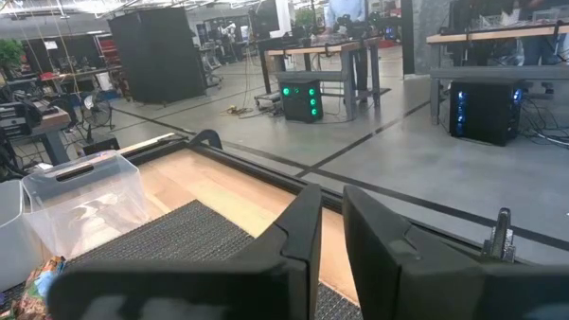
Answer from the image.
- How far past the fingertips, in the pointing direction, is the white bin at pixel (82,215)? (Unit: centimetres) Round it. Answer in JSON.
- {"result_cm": 25}
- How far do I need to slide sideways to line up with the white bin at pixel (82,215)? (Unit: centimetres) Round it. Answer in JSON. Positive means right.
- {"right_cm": -31}
